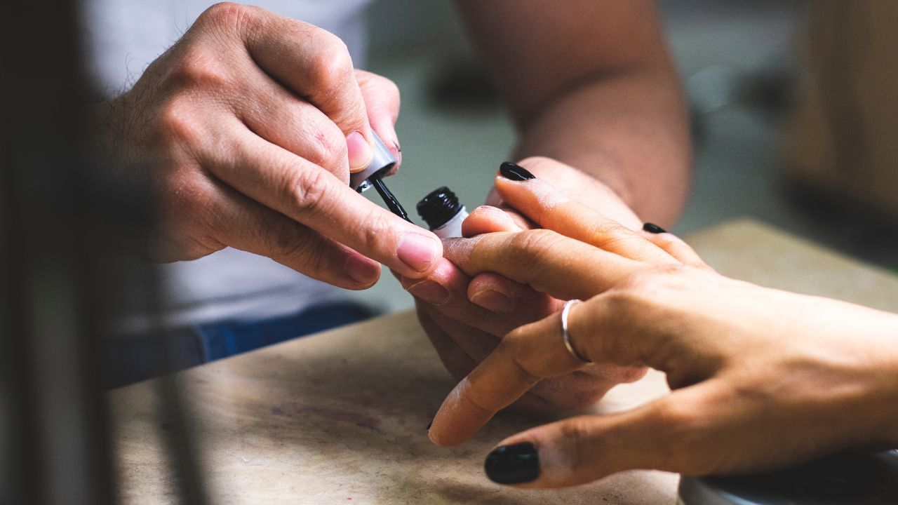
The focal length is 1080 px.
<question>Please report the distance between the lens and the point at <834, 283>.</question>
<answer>About 42.2 cm</answer>
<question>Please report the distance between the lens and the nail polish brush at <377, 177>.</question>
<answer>About 33.9 cm</answer>
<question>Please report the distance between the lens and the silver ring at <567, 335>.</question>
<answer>About 28.5 cm</answer>
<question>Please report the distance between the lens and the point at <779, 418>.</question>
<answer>About 26.6 cm</answer>
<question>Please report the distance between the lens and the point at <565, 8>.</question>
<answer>About 47.6 cm</answer>
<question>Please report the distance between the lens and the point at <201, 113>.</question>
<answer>About 30.6 cm</answer>
